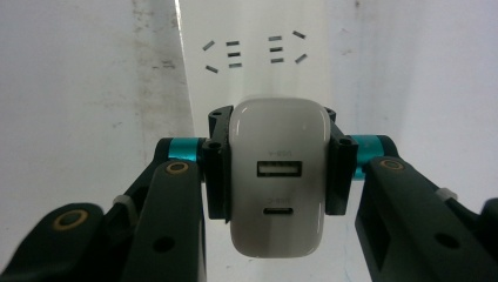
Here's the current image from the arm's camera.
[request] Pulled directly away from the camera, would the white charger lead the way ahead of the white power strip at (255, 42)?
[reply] no
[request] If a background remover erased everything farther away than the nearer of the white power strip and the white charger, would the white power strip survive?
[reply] no
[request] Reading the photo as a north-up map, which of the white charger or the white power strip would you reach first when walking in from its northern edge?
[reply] the white power strip
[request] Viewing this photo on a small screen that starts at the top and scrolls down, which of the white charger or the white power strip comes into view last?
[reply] the white charger
